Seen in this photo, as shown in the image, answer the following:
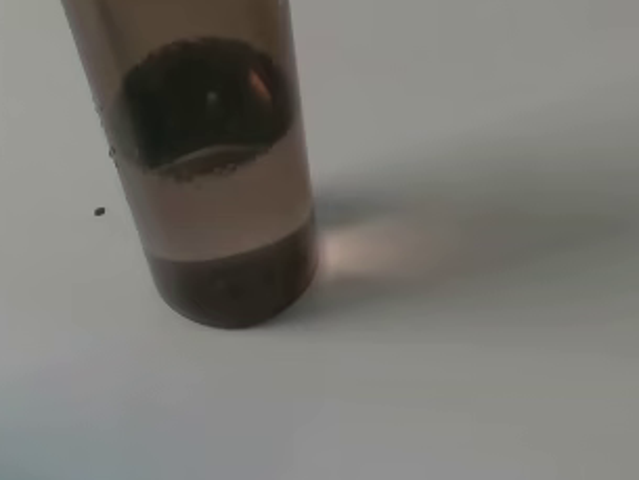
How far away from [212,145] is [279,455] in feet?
0.359

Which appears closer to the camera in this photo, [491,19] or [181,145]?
[181,145]

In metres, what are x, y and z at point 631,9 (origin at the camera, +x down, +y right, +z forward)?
(-0.097, 0.131, 0.530)

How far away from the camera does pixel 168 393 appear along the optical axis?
0.431 metres

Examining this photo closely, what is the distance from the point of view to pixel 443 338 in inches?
17.21

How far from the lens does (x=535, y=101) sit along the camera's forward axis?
19.75 inches

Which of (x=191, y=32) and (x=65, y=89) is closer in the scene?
(x=191, y=32)

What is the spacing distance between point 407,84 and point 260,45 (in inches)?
6.93

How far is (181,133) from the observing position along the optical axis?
0.357m

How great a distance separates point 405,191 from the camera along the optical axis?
0.477 meters

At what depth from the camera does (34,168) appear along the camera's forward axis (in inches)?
19.45

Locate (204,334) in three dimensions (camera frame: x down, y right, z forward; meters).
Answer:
(0.032, -0.040, 0.444)

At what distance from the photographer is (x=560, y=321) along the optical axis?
43.8 centimetres

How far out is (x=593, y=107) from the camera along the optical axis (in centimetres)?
49.8

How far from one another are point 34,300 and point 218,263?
83 millimetres

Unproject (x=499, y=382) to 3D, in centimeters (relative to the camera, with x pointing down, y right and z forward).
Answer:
(4.7, 6.0, 42.6)

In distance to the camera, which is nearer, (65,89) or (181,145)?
(181,145)

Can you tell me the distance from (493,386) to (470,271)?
1.85 inches

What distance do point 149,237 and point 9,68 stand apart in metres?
0.156

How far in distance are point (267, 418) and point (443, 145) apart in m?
0.133

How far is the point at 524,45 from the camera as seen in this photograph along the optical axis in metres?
0.521
